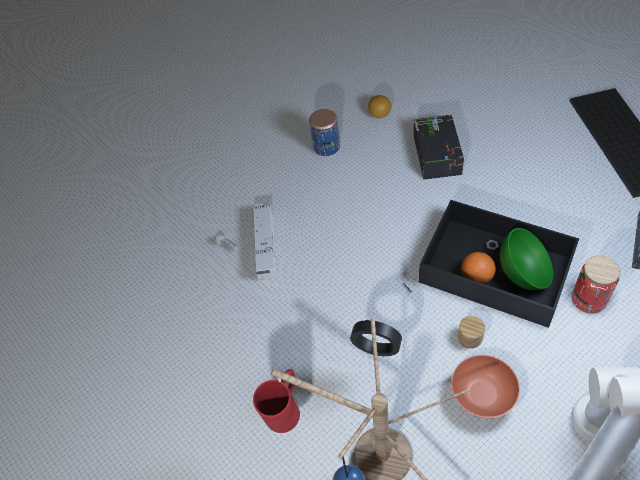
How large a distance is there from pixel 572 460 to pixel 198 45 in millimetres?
1609

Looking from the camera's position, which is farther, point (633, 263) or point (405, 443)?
point (633, 263)

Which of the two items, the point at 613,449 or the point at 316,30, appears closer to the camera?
the point at 613,449

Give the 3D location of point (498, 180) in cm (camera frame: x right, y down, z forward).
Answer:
(45.4, -15.1, 170.5)

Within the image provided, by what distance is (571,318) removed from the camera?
1.462m

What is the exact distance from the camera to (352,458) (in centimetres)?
133.1

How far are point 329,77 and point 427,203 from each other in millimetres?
555

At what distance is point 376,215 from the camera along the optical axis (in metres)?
1.678

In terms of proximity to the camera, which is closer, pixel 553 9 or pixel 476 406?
pixel 476 406

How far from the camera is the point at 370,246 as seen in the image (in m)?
1.625

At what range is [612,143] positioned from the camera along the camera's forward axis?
1.722 metres

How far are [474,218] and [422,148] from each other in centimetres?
23.9

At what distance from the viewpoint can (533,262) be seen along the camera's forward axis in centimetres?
154.2

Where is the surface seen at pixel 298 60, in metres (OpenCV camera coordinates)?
(-0.066, -0.549, 2.055)

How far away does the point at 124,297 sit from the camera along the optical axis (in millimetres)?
1608

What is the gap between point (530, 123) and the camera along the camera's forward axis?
1.809m

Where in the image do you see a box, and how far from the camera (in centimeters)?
(264, 241), 161.5 centimeters

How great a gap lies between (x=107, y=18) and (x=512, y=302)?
1666 millimetres
